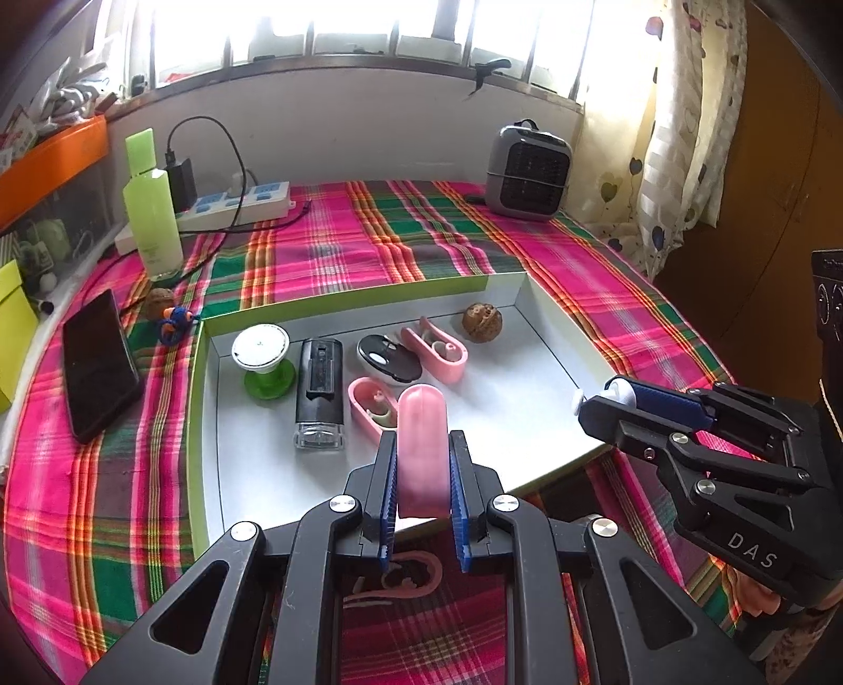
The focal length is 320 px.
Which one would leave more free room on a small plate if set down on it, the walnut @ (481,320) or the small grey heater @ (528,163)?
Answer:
the walnut
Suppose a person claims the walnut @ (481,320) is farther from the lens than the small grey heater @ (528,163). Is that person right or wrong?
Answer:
wrong
